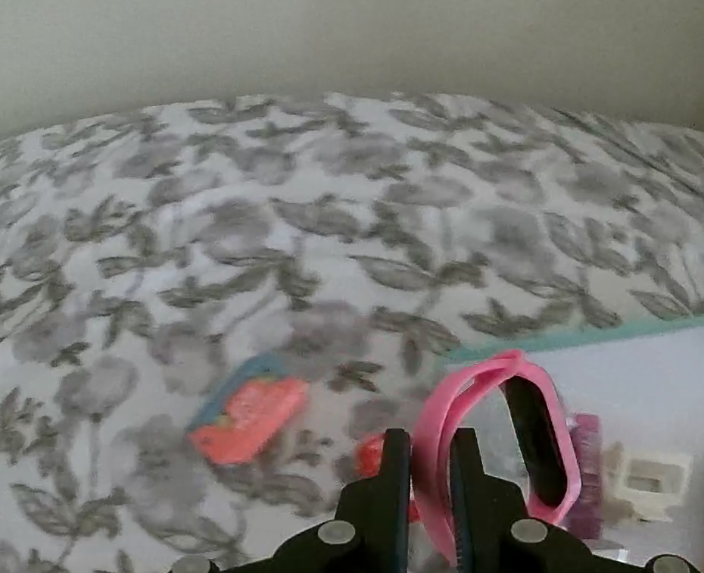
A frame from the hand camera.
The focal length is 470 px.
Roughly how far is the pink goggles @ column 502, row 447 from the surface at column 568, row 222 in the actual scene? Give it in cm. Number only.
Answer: 19.1
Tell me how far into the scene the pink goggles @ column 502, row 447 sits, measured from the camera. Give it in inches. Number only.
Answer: 9.6
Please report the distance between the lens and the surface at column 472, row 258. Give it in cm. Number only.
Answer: 32.8
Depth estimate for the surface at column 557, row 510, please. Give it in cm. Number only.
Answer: 11.4
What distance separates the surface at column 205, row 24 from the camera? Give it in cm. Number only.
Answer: 42.6
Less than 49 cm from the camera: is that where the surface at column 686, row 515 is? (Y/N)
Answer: Y
